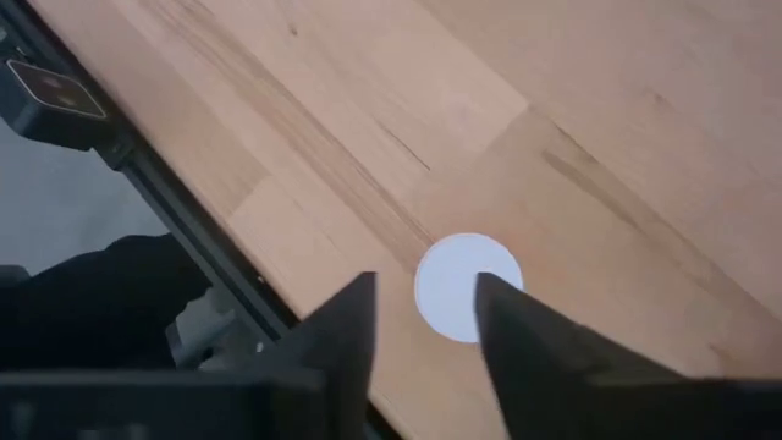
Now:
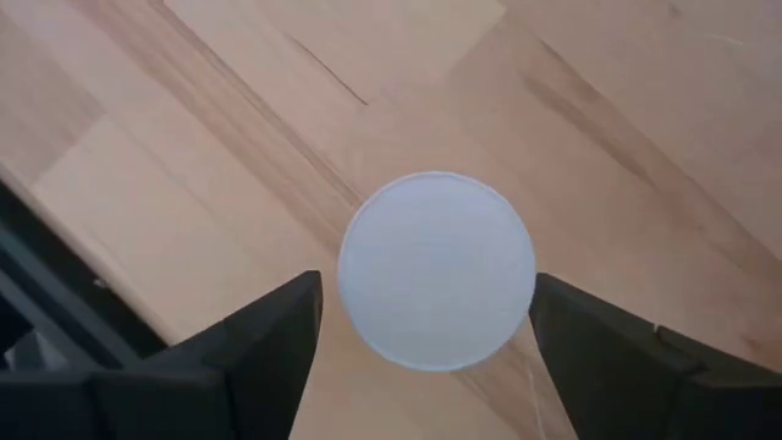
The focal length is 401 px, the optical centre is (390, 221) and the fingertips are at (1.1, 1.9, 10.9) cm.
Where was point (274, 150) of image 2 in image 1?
[370, 201]
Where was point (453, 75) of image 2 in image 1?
[491, 150]
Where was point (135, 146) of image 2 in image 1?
[285, 195]
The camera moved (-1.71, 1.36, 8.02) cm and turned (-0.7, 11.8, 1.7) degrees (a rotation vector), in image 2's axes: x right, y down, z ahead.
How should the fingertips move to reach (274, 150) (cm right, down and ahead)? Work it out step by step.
Same point in image 1: (370, 201)
Lens distortion: small
Without the rotation = (370, 201) rotated by (0.7, -11.8, -1.7) degrees = (284, 197)
Parallax in y = 197 − 150 = 47 px
Pixels from centre = 197 − 221 = -24 px
Depth = (focal length × move down − pixels from centre × move ahead) / parallax = (401 × 1.36 − (-24) × 8.02) / 47 = (545.36 − (-192.48)) / 47 = 737.84 / 47 = 15.7 cm
Right of the camera = (x − centre x) × depth / focal length = (274 − 390) × 15.7 / 401 = -4.5 cm
Down from the camera = (y − centre y) × depth / focal length = (150 − 221) × 15.7 / 401 = -2.8 cm
From the fingertips = (right, down, depth) − fingertips = (-4.5, -2.8, 15.7) − (1.1, 1.9, 10.9) = (-5.6, -4.7, 4.8) cm
Between the fingers? no
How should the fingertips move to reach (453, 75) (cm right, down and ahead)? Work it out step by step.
Same point in image 1: (491, 150)
Lens distortion: small
Without the rotation = (491, 150) rotated by (0.7, -11.8, -1.7) degrees = (404, 145)
Parallax in y = 145 − 75 = 70 px
Pixels from centre = 145 − 221 = -76 px
Depth = (focal length × move down − pixels from centre × move ahead) / parallax = (401 × 1.36 − (-76) × 8.02) / 70 = (545.36 − (-609.52)) / 70 = 1154.88 / 70 = 16.5 cm
Right of the camera = (x − centre x) × depth / focal length = (453 − 390) × 16.5 / 401 = 2.6 cm
Down from the camera = (y − centre y) × depth / focal length = (75 − 221) × 16.5 / 401 = -6.0 cm
From the fingertips = (right, down, depth) − fingertips = (2.6, -6.0, 16.5) − (1.1, 1.9, 10.9) = (1.5, -7.9, 5.6) cm
Between the fingers? no
